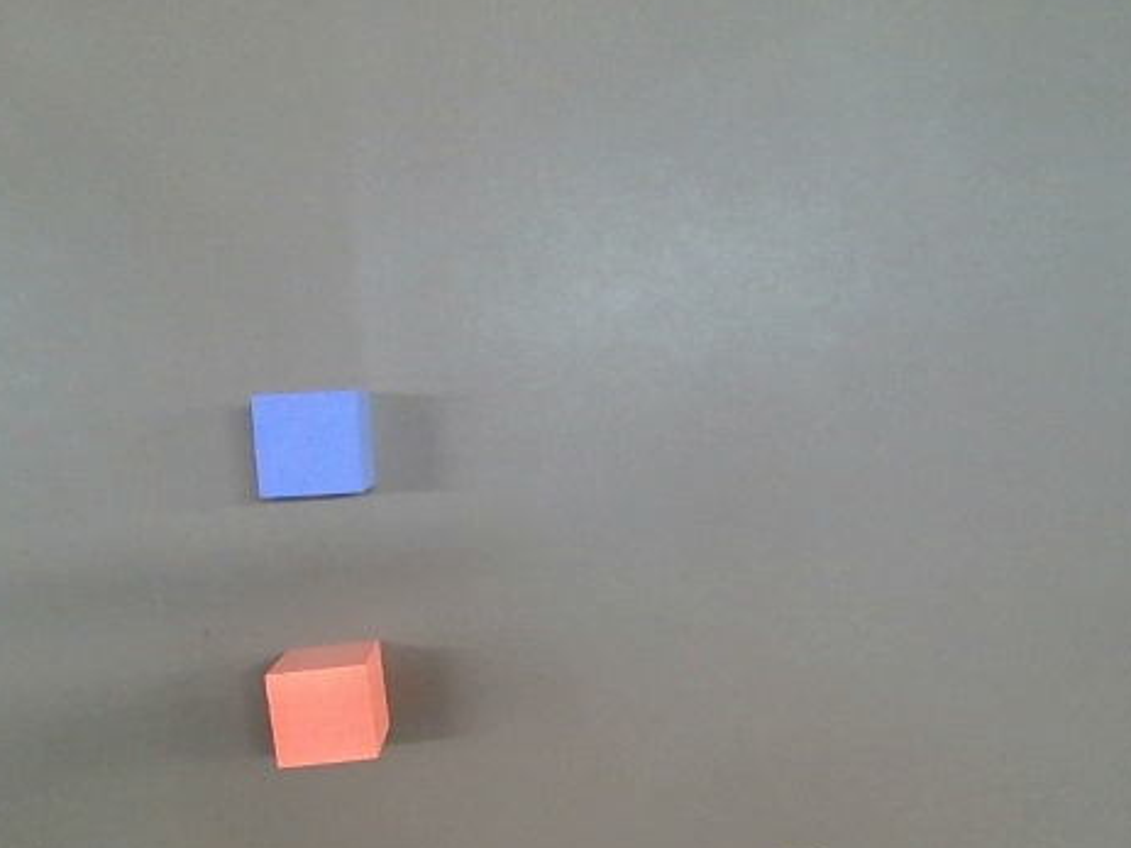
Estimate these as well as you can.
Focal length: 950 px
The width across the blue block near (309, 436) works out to 67 mm.
